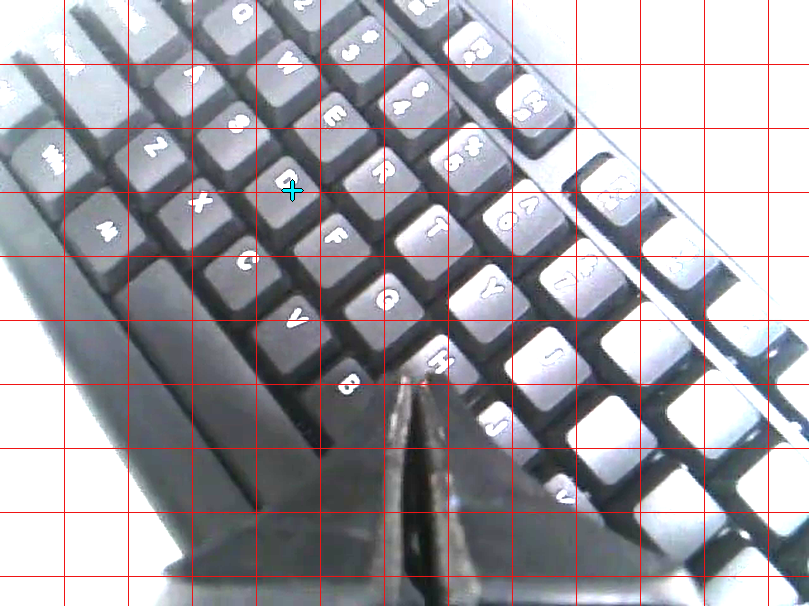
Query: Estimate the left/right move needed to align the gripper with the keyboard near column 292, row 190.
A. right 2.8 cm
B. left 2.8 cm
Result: B
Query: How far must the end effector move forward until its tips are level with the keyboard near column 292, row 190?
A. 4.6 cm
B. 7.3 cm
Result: A
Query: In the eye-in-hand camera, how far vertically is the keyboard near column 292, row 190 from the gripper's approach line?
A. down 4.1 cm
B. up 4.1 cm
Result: B
